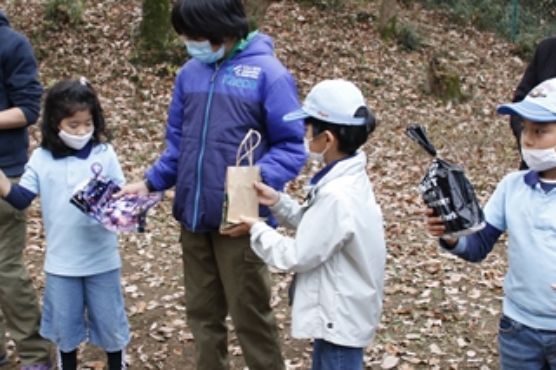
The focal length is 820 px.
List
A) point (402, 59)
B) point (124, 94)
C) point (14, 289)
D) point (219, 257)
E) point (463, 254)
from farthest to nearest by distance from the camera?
point (402, 59)
point (124, 94)
point (14, 289)
point (219, 257)
point (463, 254)

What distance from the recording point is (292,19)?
13836mm

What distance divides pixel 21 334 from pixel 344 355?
217 centimetres

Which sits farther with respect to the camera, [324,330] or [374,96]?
[374,96]

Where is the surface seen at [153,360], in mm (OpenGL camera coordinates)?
(-798, -1127, -5199)

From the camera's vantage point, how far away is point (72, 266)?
4.37m

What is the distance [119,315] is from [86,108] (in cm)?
118

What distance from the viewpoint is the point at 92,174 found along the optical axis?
14.1 ft

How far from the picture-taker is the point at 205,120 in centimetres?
383

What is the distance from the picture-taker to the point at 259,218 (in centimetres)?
360

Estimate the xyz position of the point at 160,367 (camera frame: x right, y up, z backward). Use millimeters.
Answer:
(-740, -1149, -5106)

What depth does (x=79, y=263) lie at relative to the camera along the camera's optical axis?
4369mm

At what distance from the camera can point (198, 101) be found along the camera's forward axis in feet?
12.7

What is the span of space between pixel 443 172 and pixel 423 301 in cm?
318

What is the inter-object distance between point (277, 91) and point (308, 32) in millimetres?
10002

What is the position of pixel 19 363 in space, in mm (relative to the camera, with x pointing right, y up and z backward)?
(-1636, -1137, -5065)

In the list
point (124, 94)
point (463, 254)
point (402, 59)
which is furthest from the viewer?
point (402, 59)

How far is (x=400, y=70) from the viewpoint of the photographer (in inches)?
510

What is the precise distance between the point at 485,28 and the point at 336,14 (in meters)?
3.30

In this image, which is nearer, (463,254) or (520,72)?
(463,254)

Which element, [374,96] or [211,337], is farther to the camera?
[374,96]

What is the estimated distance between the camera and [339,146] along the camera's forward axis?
3.48 meters

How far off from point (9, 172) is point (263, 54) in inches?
67.4
